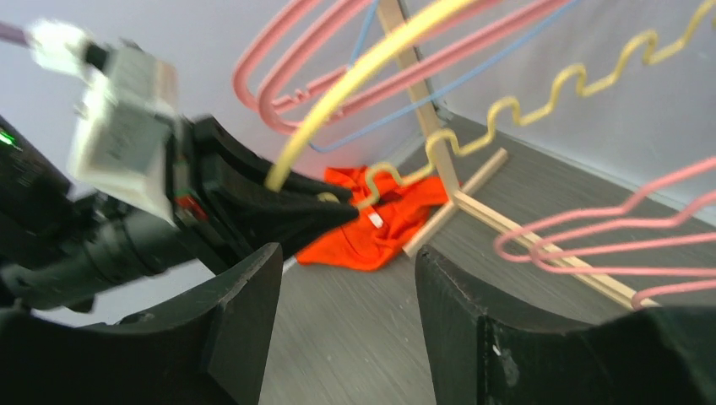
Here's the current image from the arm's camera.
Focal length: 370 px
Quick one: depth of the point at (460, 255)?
The point at (460, 255) sits about 62.7 centimetres away.
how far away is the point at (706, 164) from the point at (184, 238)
Around 58.9 centimetres, point to point.
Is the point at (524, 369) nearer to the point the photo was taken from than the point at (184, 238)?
yes
